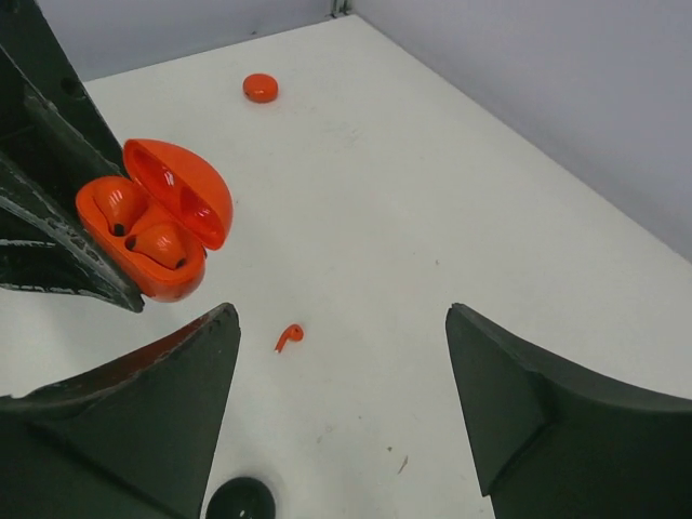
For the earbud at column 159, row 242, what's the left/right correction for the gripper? Left 5.9 centimeters
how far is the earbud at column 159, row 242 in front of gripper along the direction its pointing Around 0.8 centimeters
